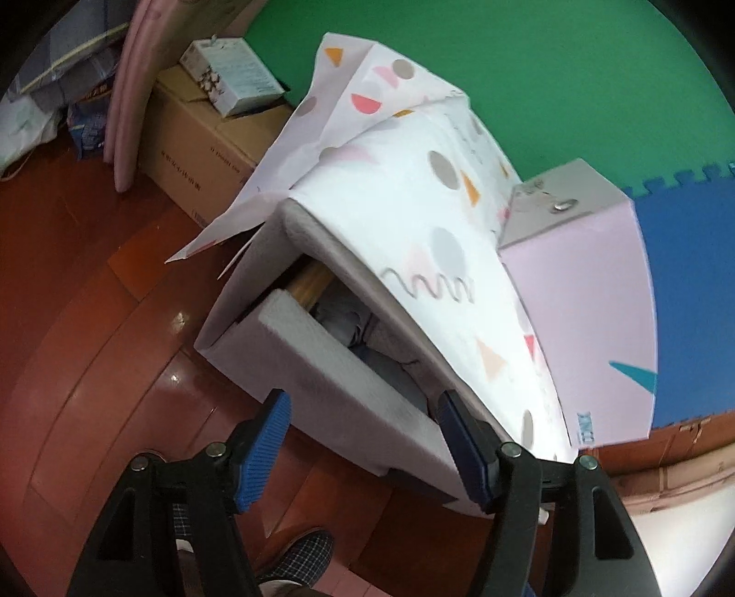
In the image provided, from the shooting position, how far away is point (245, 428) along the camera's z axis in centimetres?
8.5

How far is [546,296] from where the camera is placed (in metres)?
0.200

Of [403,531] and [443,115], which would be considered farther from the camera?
[403,531]

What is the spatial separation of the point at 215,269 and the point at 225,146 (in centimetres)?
24.6

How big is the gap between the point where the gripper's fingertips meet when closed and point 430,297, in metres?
0.053

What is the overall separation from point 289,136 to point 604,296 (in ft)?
1.170

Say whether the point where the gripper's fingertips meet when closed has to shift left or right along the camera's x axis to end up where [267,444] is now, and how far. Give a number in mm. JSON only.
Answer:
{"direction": "left", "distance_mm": 33}

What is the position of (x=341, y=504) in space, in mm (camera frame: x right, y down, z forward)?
(-51, 426, 534)

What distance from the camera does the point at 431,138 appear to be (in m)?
0.179

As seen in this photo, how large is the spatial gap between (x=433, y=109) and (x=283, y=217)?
0.208m

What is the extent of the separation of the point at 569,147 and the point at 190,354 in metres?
0.768

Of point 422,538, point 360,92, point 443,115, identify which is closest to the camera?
point 443,115

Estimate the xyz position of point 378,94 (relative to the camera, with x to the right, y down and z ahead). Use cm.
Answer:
(1.7, -26.3, 26.1)

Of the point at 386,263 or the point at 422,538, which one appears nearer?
the point at 386,263

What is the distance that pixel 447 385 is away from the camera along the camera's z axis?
0.440 ft

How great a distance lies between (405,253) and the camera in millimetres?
121

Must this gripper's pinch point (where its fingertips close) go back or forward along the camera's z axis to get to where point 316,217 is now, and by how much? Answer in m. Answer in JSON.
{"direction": "back", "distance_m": 0.030}

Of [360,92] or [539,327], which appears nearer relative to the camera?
[539,327]

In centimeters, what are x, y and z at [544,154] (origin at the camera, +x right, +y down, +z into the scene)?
(32.2, -28.6, 36.6)

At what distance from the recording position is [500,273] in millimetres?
193

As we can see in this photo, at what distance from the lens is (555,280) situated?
187 mm

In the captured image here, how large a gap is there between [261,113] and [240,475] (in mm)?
524

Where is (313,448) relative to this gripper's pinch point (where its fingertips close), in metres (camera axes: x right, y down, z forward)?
(-0.102, 0.241, 0.403)

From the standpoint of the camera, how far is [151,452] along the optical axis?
32.5 centimetres

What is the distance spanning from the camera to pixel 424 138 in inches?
6.75

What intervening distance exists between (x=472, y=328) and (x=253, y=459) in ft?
0.396

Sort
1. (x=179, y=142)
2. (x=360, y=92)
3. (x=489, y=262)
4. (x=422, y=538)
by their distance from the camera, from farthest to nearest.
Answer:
(x=422, y=538), (x=179, y=142), (x=360, y=92), (x=489, y=262)
